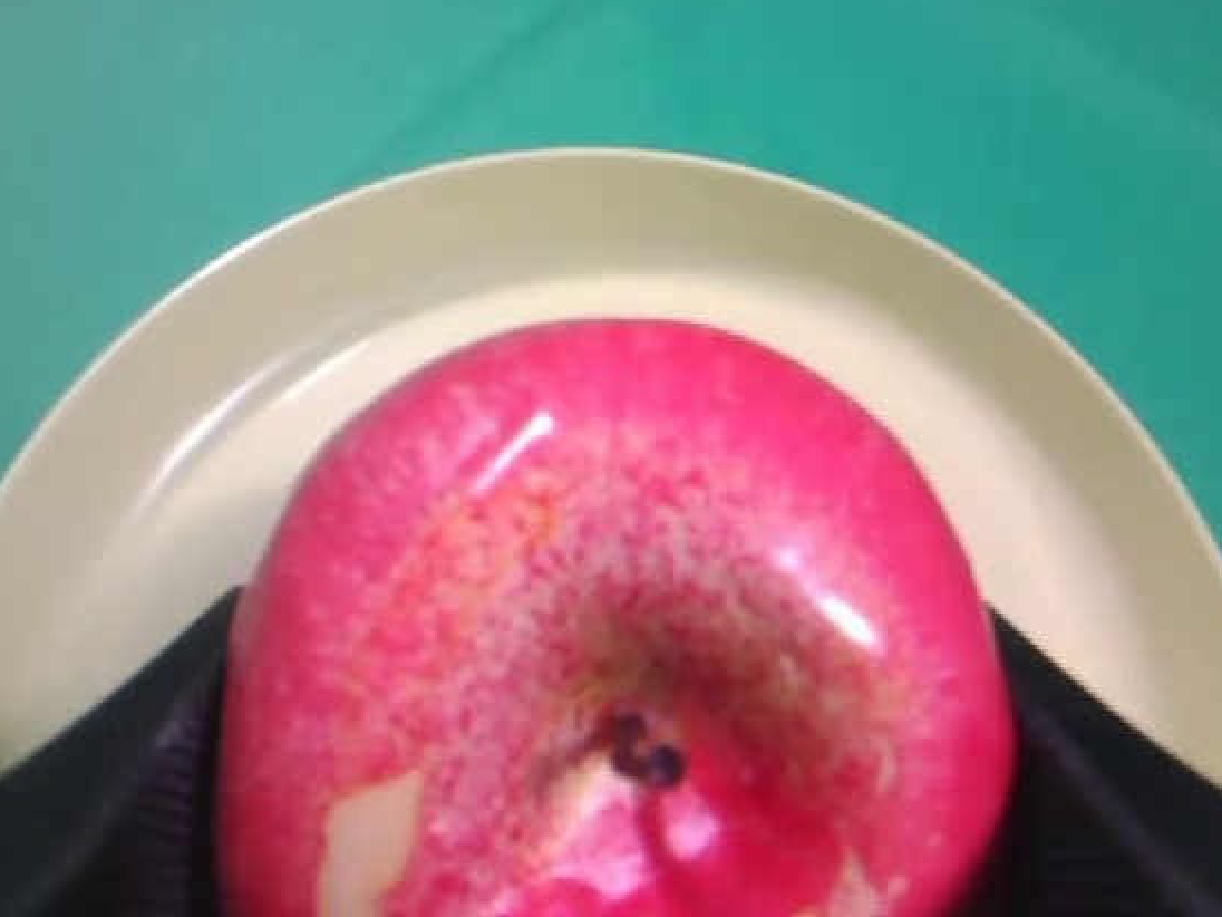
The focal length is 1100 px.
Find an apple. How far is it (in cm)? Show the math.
Pixel: (614, 632)
Endpoints: (237, 618), (986, 618)
Apparent size = 986 − 237 = 749 px
True size ≈ 6.1 cm
Distance = focal length × true size ÷ apparent size = 1100 × 6.1 ÷ 749 = 9.0 cm
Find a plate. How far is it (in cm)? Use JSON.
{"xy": [139, 503], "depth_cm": 17.4}
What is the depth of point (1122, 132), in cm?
23.1
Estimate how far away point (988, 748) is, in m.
0.09
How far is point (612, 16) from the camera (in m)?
0.24
